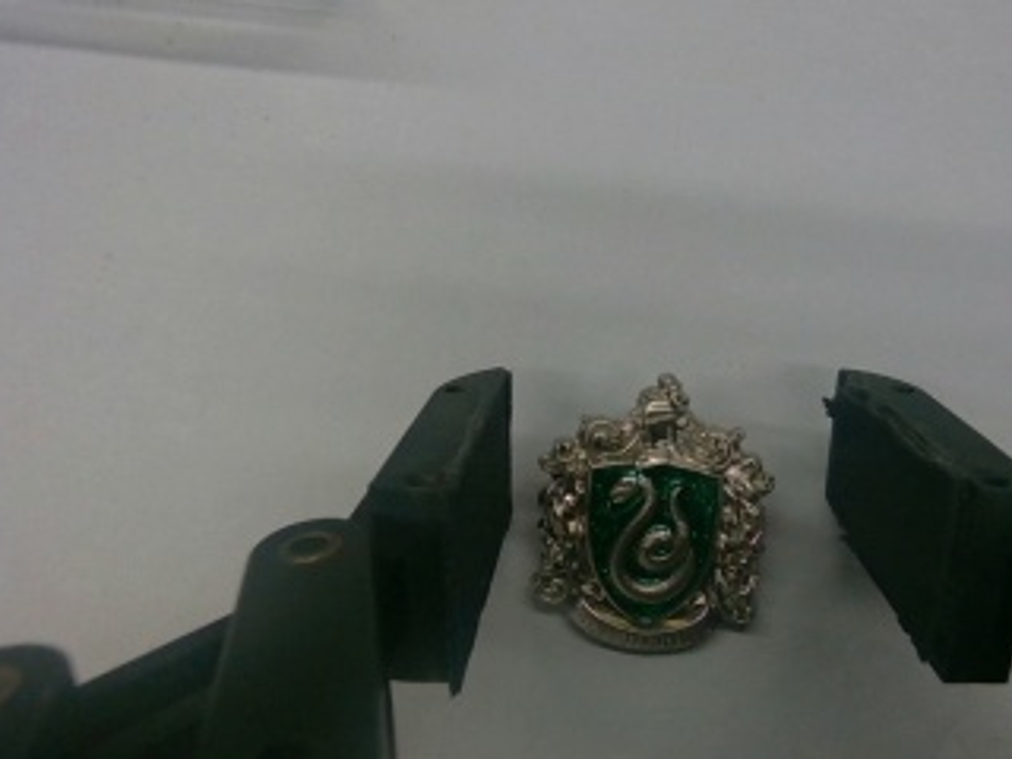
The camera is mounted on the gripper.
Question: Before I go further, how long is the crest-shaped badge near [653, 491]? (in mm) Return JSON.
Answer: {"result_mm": 38}

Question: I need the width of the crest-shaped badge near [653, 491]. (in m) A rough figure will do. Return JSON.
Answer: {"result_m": 0.03}

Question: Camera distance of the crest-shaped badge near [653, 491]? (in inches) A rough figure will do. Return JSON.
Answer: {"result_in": 3}

